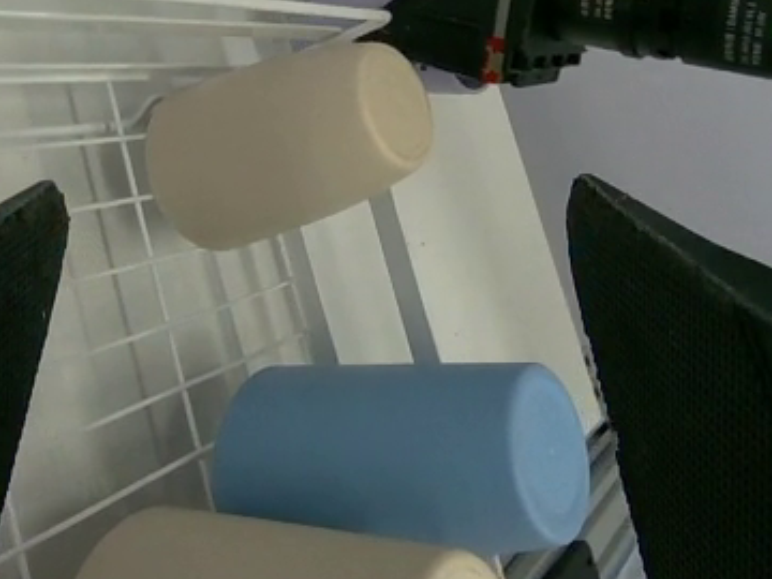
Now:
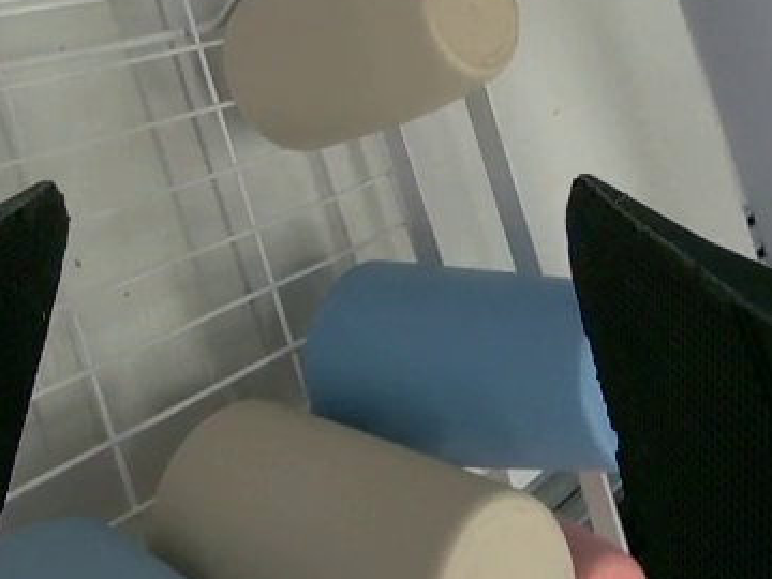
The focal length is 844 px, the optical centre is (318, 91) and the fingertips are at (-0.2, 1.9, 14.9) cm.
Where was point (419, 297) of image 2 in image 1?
[334, 390]
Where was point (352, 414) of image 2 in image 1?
[271, 510]
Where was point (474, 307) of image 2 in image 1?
[393, 397]
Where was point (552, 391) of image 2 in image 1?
[482, 464]
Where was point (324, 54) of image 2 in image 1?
[259, 141]
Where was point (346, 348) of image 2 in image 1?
[254, 449]
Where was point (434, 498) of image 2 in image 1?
[392, 560]
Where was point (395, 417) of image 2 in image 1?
[318, 507]
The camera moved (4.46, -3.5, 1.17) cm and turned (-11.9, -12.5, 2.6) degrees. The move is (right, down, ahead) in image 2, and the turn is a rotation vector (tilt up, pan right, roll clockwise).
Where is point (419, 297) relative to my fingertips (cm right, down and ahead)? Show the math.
In image 1: (334, 390)
Lens distortion: small
With the camera's turn undone = (334, 390) rotated by (11.9, 12.5, -2.6) degrees = (527, 204)
Parallax in x = 527 - 419 = 108 px
Pixels from centre = 527 - 318 = 209 px
Depth = (focal length × move right - pixels from centre × move ahead) / parallax = (844 × 4.46 - 209 × 1.17) / 108 = (3764.24 - 244.53) / 108 = 3519.71 / 108 = 32.6 cm
Right of the camera = (x - centre x) × depth / focal length = (419 - 318) × 32.6 / 844 = 3.9 cm
Down from the camera = (y - centre y) × depth / focal length = (297 - 91) × 32.6 / 844 = 8.0 cm
Offset = (right, down, depth) - fingertips = (3.9, 8.0, 32.6) - (-0.2, 1.9, 14.9) = (4.1, 6.1, 17.7) cm
Between the fingers? no
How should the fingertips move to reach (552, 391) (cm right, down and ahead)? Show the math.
In image 1: (482, 464)
Lens distortion: small
With the camera's turn undone = (482, 464) rotated by (11.9, 12.5, -2.6) degrees = (680, 275)
Parallax in x = 680 - 552 = 128 px
Pixels from centre = 680 - 318 = 362 px
Depth = (focal length × move right - pixels from centre × move ahead) / parallax = (844 × 4.46 - 362 × 1.17) / 128 = (3764.24 - 423.54) / 128 = 3340.7 / 128 = 26.1 cm
Right of the camera = (x - centre x) × depth / focal length = (552 - 318) × 26.1 / 844 = 7.2 cm
Down from the camera = (y - centre y) × depth / focal length = (391 - 91) × 26.1 / 844 = 9.3 cm
Offset = (right, down, depth) - fingertips = (7.2, 9.3, 26.1) - (-0.2, 1.9, 14.9) = (7.4, 7.4, 11.2) cm
Between the fingers? no
